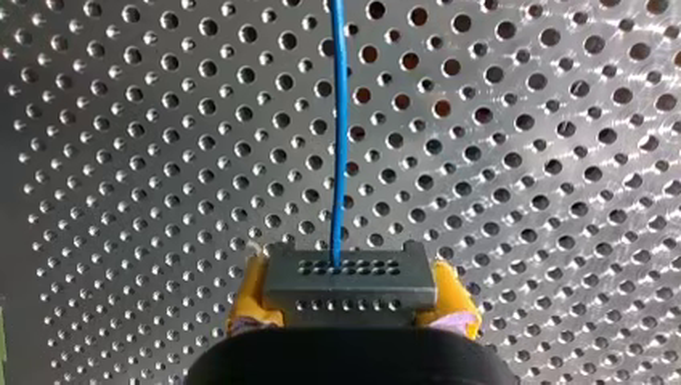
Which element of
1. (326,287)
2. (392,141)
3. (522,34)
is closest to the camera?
(326,287)

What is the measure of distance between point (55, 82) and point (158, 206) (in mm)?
85

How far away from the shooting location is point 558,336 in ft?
0.939

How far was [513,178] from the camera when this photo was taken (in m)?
0.250

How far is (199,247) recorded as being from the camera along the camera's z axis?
0.964 feet

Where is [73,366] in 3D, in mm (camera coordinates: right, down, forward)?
(-195, 116, 351)

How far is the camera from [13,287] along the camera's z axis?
327 mm

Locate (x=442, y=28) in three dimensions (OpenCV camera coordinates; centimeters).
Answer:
(4.6, -8.3, 22.6)

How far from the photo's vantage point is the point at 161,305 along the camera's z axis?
12.45 inches

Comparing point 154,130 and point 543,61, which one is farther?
point 154,130

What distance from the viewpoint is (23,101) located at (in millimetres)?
269

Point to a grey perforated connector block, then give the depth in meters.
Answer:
(349, 278), 0.119 meters

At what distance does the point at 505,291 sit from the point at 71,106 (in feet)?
0.865

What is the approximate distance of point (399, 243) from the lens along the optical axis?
27.4 centimetres

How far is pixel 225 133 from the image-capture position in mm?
262

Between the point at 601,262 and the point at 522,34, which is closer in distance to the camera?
the point at 522,34

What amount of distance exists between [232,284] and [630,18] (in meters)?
0.252

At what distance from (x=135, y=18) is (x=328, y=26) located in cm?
9.8
